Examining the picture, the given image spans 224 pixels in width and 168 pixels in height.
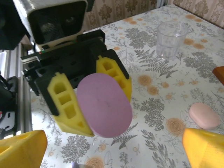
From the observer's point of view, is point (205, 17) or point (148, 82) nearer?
point (148, 82)

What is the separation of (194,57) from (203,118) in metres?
0.22

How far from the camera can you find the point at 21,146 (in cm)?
7.0

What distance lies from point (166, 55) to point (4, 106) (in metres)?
0.48

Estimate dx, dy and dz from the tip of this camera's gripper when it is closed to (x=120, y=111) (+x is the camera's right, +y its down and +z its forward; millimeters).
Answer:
(5, -12, 23)

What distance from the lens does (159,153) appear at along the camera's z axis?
273 millimetres

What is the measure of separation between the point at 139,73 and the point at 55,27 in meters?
0.33

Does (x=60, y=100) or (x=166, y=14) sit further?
(x=166, y=14)

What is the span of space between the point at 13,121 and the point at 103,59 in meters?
0.34

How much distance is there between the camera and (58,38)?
0.12 metres

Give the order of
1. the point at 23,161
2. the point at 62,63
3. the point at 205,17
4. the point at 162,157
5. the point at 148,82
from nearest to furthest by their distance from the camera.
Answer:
the point at 23,161, the point at 62,63, the point at 162,157, the point at 148,82, the point at 205,17

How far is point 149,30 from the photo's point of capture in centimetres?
54.9

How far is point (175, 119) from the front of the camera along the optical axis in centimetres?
31.2

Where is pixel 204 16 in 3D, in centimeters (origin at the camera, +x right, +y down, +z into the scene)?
(38.4, -28.3, 56.9)

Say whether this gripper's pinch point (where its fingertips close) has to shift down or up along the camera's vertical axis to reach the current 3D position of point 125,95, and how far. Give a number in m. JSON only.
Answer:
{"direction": "up", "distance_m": 0.025}

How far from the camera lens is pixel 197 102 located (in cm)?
30.8

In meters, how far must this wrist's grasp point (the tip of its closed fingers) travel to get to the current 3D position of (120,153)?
0.22

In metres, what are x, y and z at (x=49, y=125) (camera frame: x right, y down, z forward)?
(-0.158, 0.103, 0.338)

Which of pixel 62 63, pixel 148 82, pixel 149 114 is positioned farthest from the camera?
pixel 148 82

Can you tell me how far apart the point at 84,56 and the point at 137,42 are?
0.39 m

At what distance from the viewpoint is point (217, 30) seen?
50.2cm

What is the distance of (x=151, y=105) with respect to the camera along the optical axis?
34.1 centimetres

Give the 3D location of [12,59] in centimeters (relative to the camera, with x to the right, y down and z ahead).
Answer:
(-39.0, -9.3, 52.5)

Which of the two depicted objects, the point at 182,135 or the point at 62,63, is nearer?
the point at 62,63

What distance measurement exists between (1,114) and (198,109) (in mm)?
486

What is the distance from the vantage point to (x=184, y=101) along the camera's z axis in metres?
0.34

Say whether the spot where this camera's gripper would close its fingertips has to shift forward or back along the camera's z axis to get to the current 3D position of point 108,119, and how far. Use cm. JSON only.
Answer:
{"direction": "forward", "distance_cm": 1.8}
